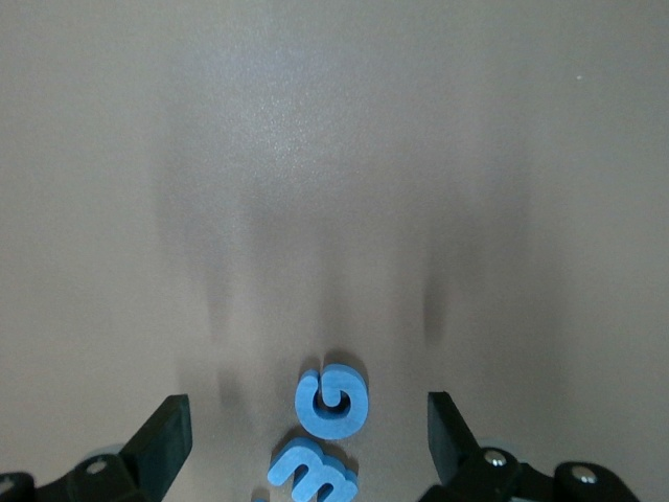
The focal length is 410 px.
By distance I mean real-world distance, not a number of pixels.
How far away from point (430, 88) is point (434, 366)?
0.384 ft

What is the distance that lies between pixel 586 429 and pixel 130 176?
22.7 cm

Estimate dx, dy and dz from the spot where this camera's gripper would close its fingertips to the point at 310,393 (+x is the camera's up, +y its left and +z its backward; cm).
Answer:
(-0.1, 0.0, -0.9)

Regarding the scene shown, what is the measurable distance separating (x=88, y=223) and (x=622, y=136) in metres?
0.226

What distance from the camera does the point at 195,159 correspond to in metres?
0.169

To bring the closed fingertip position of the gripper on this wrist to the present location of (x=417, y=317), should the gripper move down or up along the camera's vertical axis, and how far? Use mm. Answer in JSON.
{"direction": "up", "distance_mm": 32}

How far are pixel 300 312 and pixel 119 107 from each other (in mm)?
114

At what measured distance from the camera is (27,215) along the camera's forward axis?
17.3 cm

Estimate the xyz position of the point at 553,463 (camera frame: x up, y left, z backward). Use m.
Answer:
(-0.095, -0.098, -0.180)

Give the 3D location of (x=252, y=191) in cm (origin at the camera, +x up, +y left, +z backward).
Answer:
(2.6, 3.5, -17.0)

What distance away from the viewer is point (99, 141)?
0.169m

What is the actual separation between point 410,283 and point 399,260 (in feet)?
0.036

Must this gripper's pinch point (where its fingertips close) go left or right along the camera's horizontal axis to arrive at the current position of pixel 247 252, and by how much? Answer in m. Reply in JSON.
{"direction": "left", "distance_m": 0.027}

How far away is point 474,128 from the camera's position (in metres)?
0.164

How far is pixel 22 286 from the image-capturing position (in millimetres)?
177

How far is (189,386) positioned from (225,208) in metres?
0.082

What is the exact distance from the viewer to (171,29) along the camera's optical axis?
0.533ft

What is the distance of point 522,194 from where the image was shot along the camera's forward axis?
0.167m

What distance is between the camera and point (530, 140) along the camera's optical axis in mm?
164

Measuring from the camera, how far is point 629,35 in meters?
0.158

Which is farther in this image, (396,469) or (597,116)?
(396,469)

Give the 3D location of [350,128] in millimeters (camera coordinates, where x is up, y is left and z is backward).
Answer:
(51, -6, -165)

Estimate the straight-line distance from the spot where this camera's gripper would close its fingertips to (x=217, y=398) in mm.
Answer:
46
